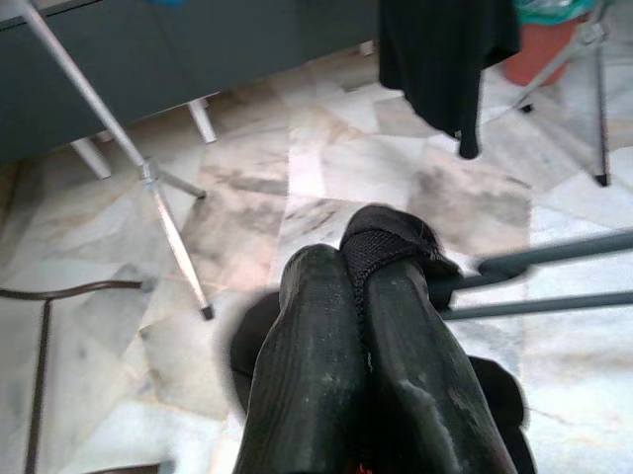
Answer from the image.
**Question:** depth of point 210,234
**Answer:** 1186 millimetres

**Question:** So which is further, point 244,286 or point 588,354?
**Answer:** point 244,286

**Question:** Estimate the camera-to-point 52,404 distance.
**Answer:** 926 millimetres

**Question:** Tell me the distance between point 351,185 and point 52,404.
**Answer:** 938 millimetres

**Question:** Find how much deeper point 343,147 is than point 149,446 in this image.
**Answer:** 496 millimetres

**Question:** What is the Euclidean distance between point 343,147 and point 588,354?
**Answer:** 875 millimetres

